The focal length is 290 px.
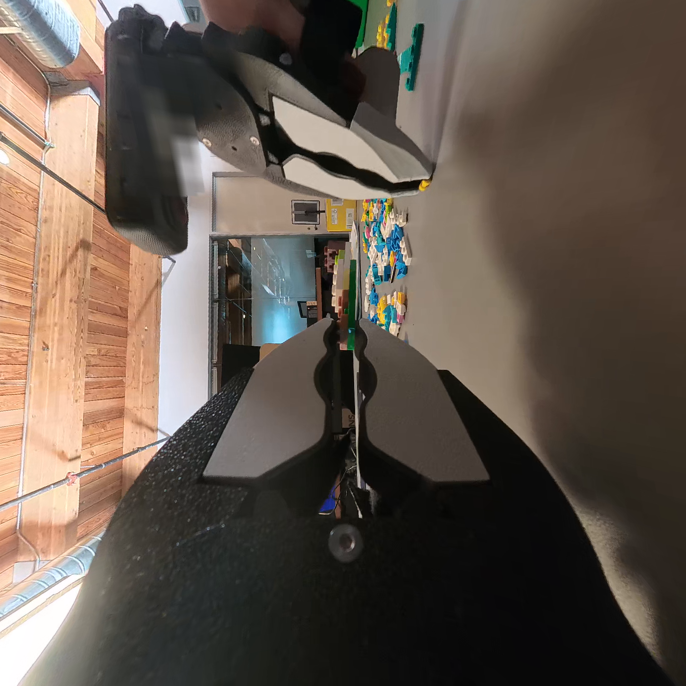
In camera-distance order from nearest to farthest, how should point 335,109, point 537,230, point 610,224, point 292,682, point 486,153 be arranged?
point 292,682, point 610,224, point 537,230, point 486,153, point 335,109

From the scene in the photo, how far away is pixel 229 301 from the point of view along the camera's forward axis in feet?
13.48

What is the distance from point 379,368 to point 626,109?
83 mm

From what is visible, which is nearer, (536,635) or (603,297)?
(536,635)

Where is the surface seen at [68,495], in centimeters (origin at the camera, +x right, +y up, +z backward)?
(-238.7, -132.9, -250.5)

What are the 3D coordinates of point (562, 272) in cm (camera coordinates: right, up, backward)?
(6.1, 1.9, -7.9)

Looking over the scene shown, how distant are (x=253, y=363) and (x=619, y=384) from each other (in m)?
1.82

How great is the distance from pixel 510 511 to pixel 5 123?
4.20 meters

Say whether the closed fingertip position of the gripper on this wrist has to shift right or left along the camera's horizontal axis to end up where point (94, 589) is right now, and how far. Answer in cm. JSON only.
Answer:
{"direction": "left", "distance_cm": 4.1}

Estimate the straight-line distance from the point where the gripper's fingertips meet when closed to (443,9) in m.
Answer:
0.17

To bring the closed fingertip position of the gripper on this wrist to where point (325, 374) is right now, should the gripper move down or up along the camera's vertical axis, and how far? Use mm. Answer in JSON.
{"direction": "down", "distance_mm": 20}

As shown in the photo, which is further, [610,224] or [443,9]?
[443,9]

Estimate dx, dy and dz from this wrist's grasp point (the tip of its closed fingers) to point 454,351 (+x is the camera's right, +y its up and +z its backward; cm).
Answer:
(5.7, -1.4, -0.5)

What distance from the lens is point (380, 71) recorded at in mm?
155

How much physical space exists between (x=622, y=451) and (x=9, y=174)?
13.250 ft

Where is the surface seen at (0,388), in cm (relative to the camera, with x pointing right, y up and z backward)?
(-278.0, -36.7, -233.9)

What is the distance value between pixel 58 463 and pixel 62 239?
6.689 feet

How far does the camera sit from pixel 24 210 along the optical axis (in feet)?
8.47

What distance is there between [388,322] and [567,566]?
0.24 m

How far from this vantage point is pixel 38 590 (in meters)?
1.82

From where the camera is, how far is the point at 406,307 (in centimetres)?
23.5

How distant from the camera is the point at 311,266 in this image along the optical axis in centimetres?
423.7

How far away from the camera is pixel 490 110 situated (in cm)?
11.1

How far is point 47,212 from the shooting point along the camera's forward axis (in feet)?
8.88

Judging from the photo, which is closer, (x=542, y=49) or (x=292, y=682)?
(x=292, y=682)

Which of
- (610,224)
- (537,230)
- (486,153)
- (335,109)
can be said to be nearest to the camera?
(610,224)

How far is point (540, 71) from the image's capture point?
8.6 centimetres
